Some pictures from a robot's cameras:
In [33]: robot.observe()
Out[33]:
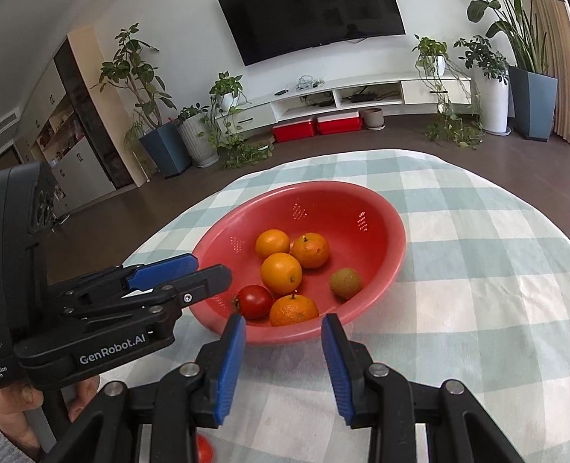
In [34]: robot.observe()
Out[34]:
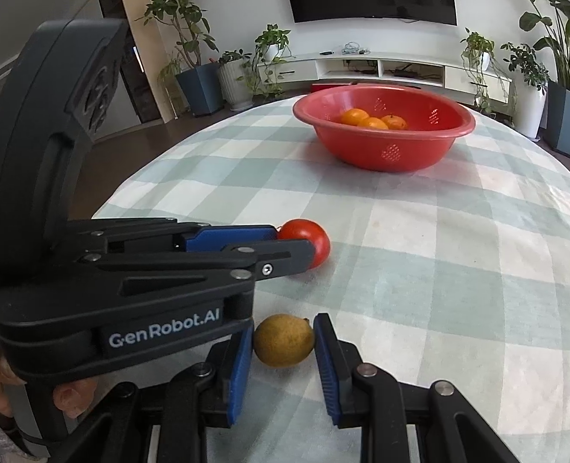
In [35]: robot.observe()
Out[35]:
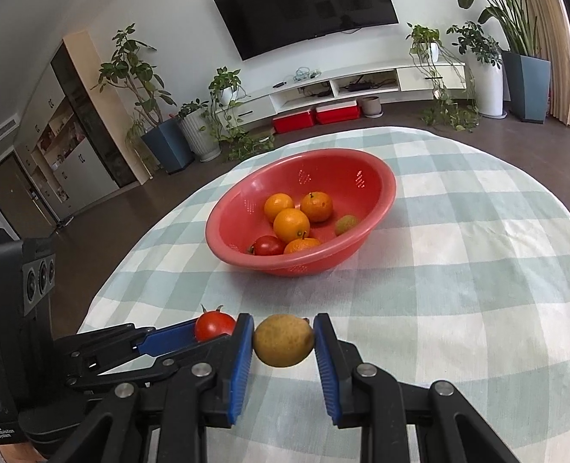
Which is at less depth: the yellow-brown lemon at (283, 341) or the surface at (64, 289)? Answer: The yellow-brown lemon at (283, 341).
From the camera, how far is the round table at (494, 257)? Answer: Roughly 0.18m.
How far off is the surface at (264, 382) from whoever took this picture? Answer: Roughly 0.17m.
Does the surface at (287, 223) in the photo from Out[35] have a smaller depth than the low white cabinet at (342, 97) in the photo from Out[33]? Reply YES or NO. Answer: YES.
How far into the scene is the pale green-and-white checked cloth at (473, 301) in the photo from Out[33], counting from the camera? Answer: Roughly 0.17m.
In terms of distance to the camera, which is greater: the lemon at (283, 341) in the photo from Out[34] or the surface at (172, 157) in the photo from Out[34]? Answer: The surface at (172, 157) in the photo from Out[34].
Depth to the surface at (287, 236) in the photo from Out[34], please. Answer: Roughly 0.16m.
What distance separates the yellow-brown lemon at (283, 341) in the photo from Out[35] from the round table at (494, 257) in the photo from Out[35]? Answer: Roughly 0.20m.
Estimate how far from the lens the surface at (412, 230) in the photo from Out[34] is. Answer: Roughly 0.18m.
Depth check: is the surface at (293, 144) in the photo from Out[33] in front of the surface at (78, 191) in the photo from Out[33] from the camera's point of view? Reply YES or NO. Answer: YES.
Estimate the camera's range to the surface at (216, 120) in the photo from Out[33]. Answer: Roughly 2.04m.
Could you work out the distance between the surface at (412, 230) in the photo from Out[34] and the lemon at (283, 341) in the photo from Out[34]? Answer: Roughly 0.13m.
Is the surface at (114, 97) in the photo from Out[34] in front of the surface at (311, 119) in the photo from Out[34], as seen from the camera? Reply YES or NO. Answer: NO.
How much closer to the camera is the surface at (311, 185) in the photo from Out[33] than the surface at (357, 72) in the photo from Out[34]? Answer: 1.53m.
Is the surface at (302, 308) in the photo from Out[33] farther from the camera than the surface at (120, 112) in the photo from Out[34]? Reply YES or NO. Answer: NO.
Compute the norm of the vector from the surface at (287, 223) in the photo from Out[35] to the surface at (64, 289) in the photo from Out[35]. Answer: Roughly 2.54m.
